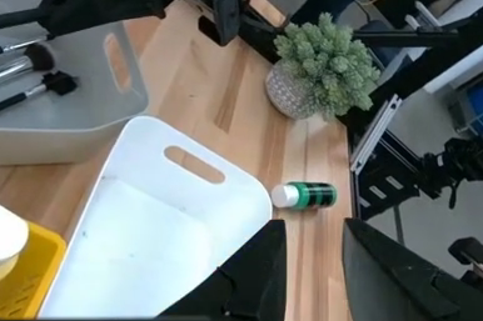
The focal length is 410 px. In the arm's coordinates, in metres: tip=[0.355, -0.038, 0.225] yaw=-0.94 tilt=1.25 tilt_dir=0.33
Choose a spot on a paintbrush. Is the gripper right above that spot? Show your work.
Paintbrush: pixel (36, 60)
Where the gripper would land: below the picture
Offset right in the picture ≈ -0.109 m
Offset up in the picture ≈ 0.244 m
Picture right, in the arm's axes = (cos(yaw), sin(yaw)) = (cos(-0.94), sin(-0.94)) = (0.590, -0.808)
Picture up, in the arm's axes = (-sin(yaw), cos(yaw)) = (0.808, 0.590)
Move = offset right × picture right + offset up × picture up = -0.109 × (0.590, -0.808) + 0.244 × (0.808, 0.590) = (0.133, 0.232) m
Goal = tip + move = (0.355, -0.038) + (0.133, 0.232) = (0.488, 0.194) m
Length of the move = √(0.133² + 0.232²) = 0.267 m
Lined up (within 0.02 m)? 0.267 ≥ 0.02, so no
